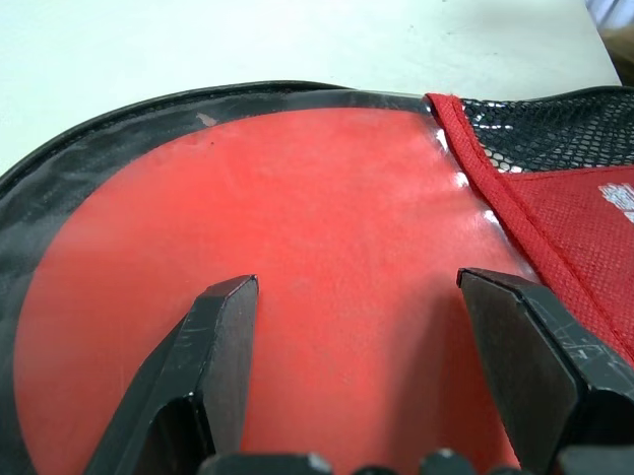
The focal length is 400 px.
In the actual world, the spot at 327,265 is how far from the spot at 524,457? 6.6 cm.
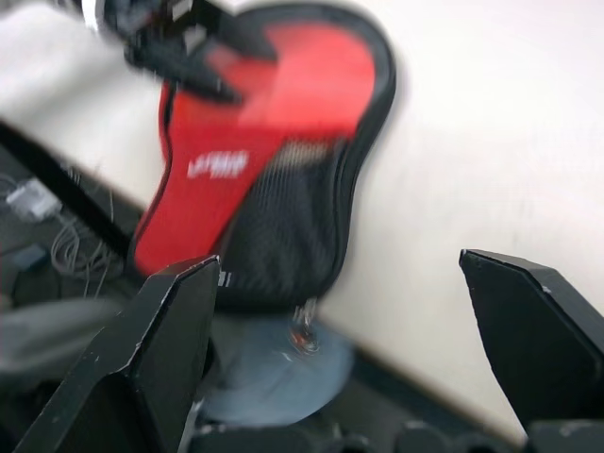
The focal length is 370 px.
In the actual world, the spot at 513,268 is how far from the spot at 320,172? 16.3 cm.
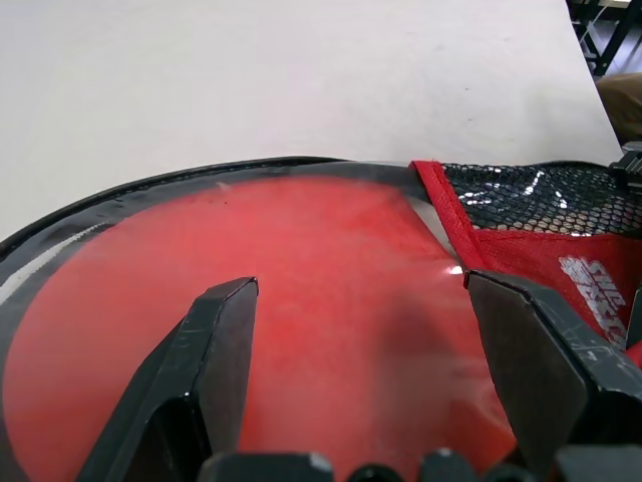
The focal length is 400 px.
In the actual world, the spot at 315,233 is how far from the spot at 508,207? 8.0 cm.
